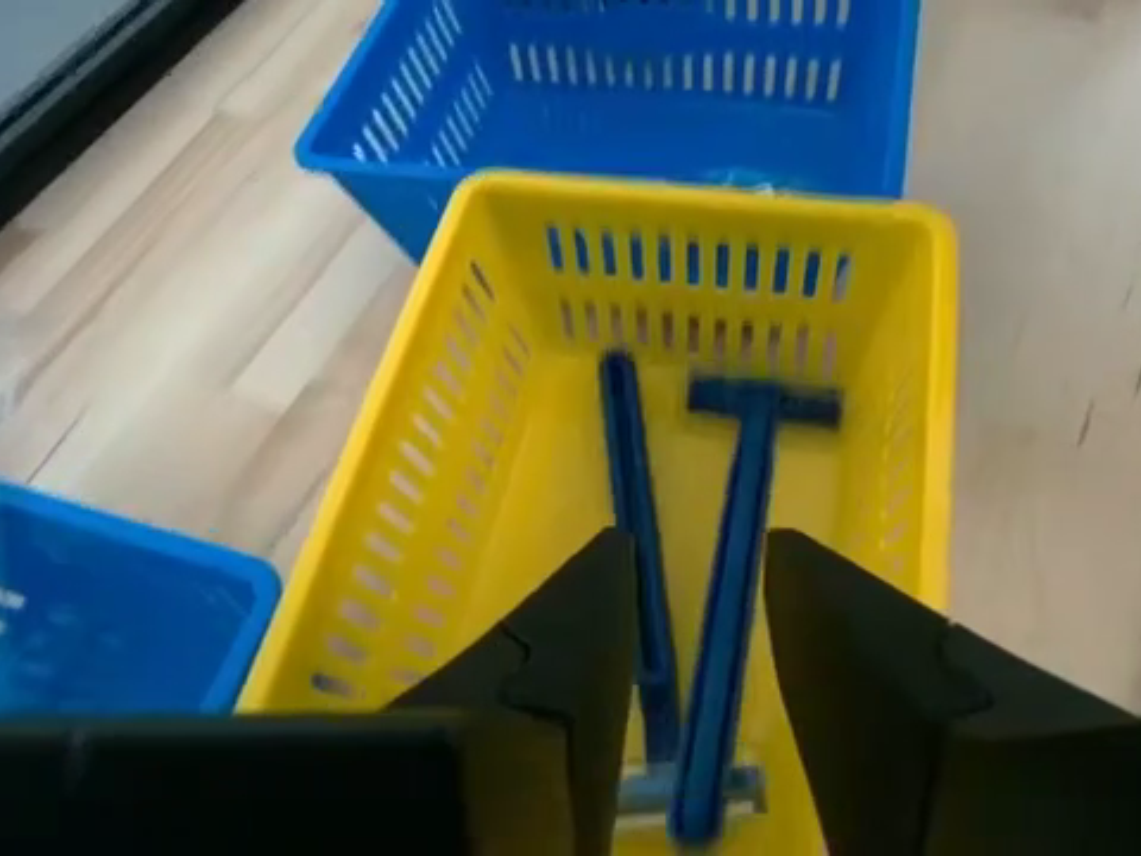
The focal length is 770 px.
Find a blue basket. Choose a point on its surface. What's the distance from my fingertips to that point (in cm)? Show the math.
Where the fingertips would meet: pixel (705, 569), depth ≈ 11.0 cm
Blue basket: pixel (747, 93), depth ≈ 26.5 cm
Forward = object depth - fingertip depth = 26.5 - 11.0 = 15.5 cm
Right of the fingertips ≈ 2.9 cm
Down from the fingertips ≈ -13.7 cm
Distance = sqrt(forward^2 + right^2 + down^2) = sqrt(15.5^2 + 2.9^2 + (-13.7)^2) = 20.9 cm
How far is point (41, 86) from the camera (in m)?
0.292
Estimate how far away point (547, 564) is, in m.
0.193
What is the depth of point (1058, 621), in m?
0.177
